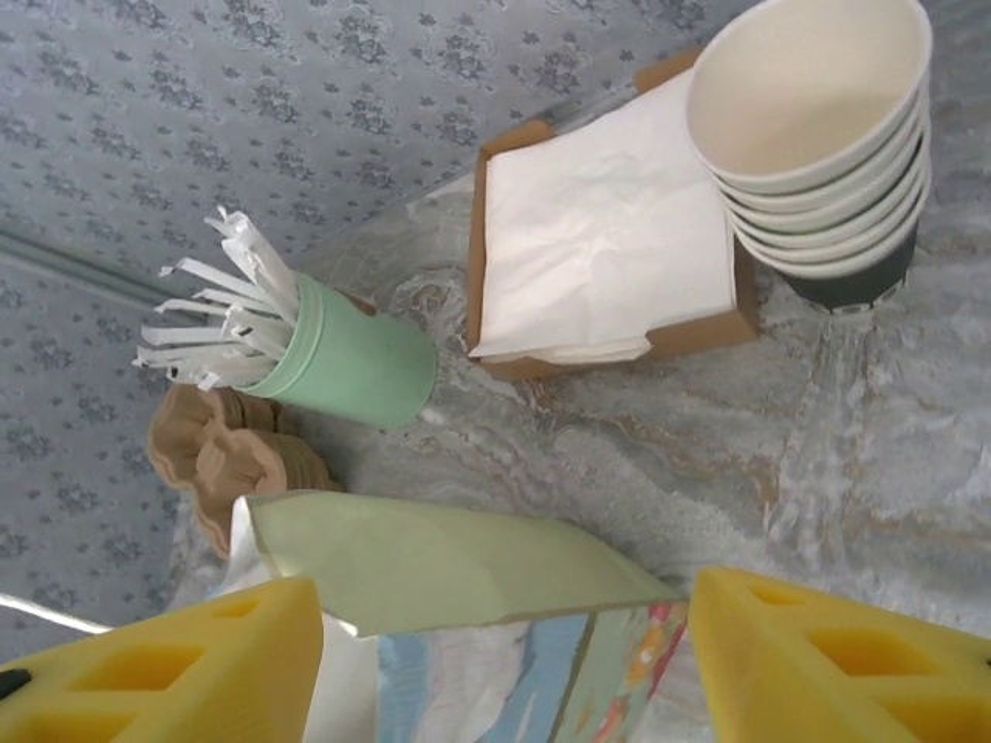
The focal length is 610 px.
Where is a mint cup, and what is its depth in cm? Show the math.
Position in the image: (360, 364)
Edges: (325, 413), (372, 310)
Size in pixels = √((372 - 325)² + (413 - 310)²) = 113 px
Actual size ≈ 9.8 cm
Depth = focal length × actual size / size in pixels = 610 × 9.8 / 113 = 52.9 cm
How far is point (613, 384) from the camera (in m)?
0.461
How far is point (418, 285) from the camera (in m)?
0.624
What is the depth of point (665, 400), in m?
0.434
